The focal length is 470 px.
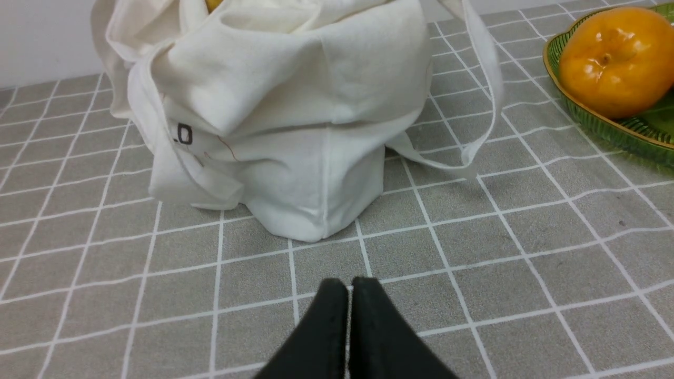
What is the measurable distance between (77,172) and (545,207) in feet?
1.20

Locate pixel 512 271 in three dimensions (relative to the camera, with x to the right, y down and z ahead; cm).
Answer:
(10.5, 4.6, 28.9)

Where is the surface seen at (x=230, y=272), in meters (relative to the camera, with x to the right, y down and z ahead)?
(-0.069, 0.050, 0.304)

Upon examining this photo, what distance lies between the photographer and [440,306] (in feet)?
0.90

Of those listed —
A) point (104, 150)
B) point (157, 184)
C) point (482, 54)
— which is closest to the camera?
point (157, 184)

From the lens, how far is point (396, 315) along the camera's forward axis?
9.5 centimetres

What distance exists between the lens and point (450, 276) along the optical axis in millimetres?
289

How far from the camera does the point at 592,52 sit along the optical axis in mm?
359

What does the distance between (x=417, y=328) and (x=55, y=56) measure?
48.7 cm

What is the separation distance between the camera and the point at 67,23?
0.50m

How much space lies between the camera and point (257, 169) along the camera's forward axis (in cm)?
29.0

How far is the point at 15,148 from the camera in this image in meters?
0.43

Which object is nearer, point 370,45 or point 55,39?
point 370,45

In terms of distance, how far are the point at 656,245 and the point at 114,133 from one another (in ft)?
1.43

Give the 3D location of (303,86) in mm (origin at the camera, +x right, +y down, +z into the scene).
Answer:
(-19, -58, 254)

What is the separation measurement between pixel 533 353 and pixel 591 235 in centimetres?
10.1

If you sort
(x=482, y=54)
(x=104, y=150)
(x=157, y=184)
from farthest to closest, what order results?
(x=104, y=150), (x=482, y=54), (x=157, y=184)

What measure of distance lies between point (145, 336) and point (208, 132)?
0.401 feet

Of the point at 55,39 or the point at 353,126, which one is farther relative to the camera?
the point at 55,39

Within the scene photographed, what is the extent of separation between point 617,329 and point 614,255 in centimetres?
5.4

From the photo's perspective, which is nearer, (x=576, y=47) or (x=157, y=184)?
(x=157, y=184)

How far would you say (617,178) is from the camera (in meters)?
0.34

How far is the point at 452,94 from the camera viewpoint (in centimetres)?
44.6
